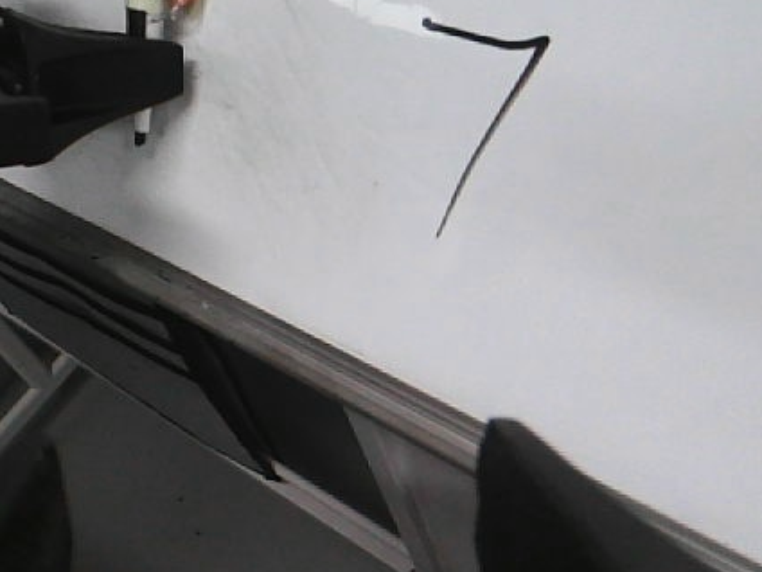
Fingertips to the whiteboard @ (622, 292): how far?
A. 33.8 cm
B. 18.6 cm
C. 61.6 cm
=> B
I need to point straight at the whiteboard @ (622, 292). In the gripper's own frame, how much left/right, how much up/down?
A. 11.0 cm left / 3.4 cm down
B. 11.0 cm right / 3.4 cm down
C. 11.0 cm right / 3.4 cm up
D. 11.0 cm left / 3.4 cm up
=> B
